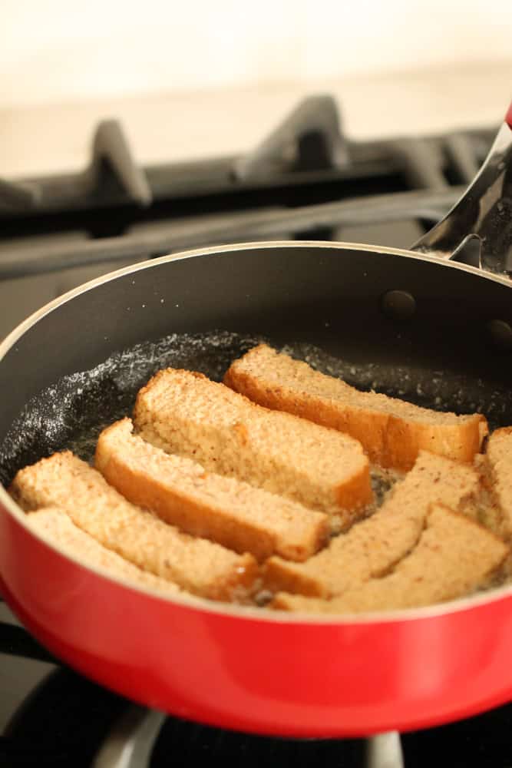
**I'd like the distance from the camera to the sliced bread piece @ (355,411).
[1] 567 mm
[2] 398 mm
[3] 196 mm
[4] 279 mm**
1

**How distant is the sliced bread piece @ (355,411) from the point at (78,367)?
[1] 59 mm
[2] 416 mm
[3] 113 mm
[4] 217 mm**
3

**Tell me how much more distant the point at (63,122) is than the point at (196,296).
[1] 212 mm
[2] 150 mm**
1

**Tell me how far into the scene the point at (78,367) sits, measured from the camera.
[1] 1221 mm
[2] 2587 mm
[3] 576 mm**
3

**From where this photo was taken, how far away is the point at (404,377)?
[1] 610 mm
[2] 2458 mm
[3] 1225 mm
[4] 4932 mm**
1

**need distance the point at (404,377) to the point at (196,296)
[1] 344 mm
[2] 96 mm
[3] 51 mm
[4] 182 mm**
2

